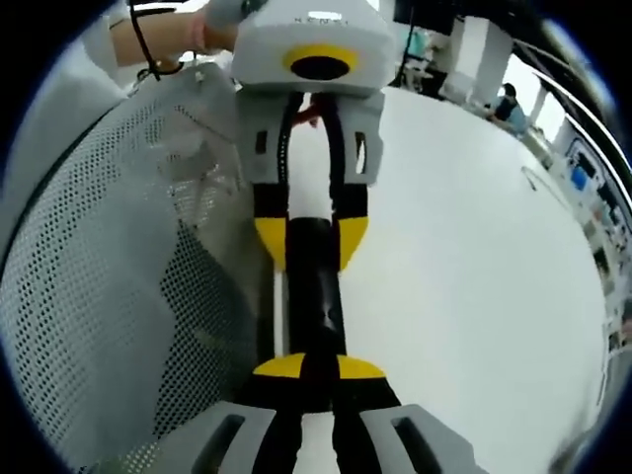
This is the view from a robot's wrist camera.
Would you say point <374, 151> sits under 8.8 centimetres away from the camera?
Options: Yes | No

No

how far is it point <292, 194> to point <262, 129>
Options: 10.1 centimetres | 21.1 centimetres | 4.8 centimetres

10.1 centimetres

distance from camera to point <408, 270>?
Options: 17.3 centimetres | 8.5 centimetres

17.3 centimetres

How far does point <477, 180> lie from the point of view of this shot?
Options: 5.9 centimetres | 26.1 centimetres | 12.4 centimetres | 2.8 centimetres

26.1 centimetres

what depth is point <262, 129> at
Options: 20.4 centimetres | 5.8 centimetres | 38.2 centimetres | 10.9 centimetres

10.9 centimetres

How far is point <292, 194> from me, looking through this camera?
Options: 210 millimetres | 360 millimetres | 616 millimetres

210 millimetres

